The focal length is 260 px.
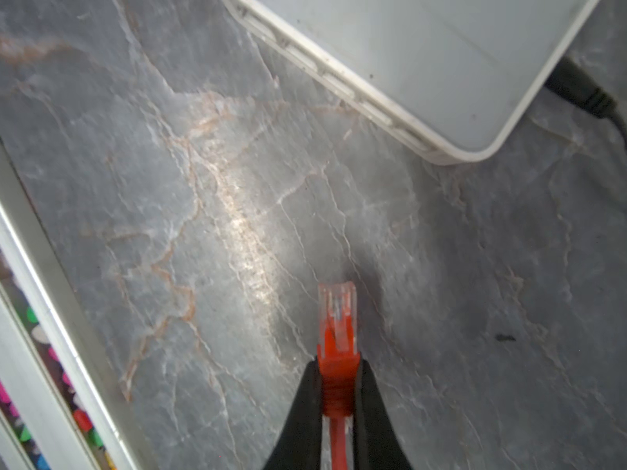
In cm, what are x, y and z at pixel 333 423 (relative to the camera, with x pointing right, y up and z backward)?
(0.6, -5.3, -8.2)

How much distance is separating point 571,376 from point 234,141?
0.167 metres

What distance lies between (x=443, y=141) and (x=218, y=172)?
80mm

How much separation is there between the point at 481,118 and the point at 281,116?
2.64 inches

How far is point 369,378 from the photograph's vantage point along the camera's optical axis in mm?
80

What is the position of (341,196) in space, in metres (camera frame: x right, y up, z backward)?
(0.011, 0.014, -0.101)

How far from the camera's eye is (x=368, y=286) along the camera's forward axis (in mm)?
107

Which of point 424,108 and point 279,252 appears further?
point 279,252

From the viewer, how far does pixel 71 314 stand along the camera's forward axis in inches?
4.80

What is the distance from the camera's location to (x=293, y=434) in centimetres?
6.6

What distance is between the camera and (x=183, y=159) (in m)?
0.104

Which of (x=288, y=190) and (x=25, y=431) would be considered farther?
(x=25, y=431)

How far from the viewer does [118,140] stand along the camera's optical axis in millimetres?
105

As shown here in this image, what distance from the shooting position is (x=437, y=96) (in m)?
0.076

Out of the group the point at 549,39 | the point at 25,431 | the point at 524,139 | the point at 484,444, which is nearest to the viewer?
the point at 549,39

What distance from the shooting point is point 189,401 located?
12.3 centimetres

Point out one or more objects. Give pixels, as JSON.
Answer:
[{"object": "orange plug", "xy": [337, 321]}]

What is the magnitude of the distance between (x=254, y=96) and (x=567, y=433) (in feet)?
0.617
